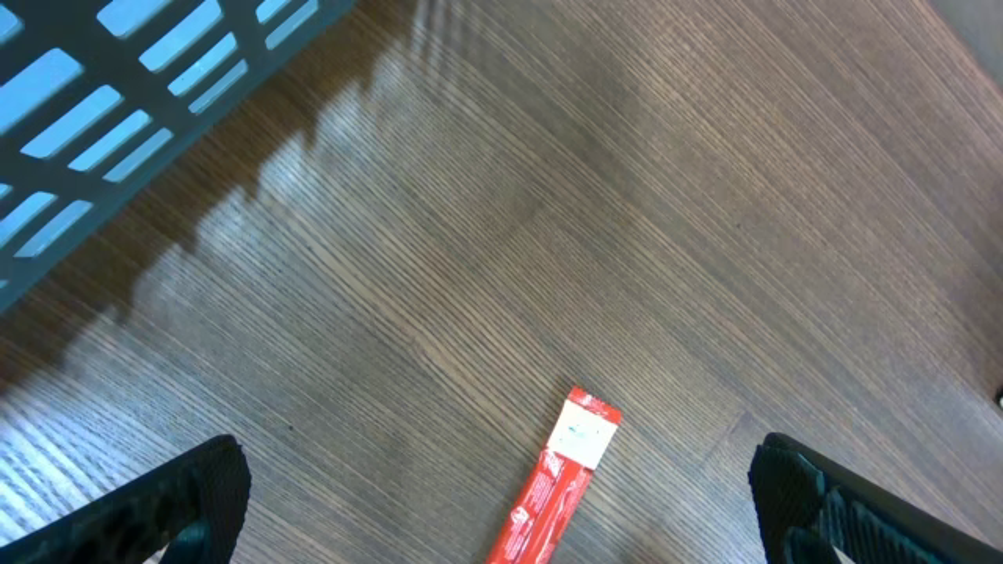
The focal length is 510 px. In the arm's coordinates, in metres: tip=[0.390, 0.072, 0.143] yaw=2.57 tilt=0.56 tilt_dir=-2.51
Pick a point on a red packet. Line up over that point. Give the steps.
Red packet: pixel (586, 425)
Going straight down, the gripper lands at: (429, 371)
Error right in the image ~ 0.078 m
Error up in the image ~ -0.027 m
Image right, in the arm's axes = (cos(yaw), sin(yaw)) = (cos(2.57), sin(2.57)) = (-0.841, 0.541)
Image up, in the arm's axes = (-sin(yaw), cos(yaw)) = (-0.541, -0.841)
Move = error right * image right + error up * image up = 0.078 * (-0.841, 0.541) + (-0.027) * (-0.541, -0.841) = (-0.051, 0.065) m
New position = tip + move = (0.390, 0.072) + (-0.051, 0.065) = (0.339, 0.137) m
Length of the move = sqrt((-0.051)**2 + 0.065**2) = 0.083 m
Lined up before moving (within 0.02 m)? 0.083 >= 0.02, so no
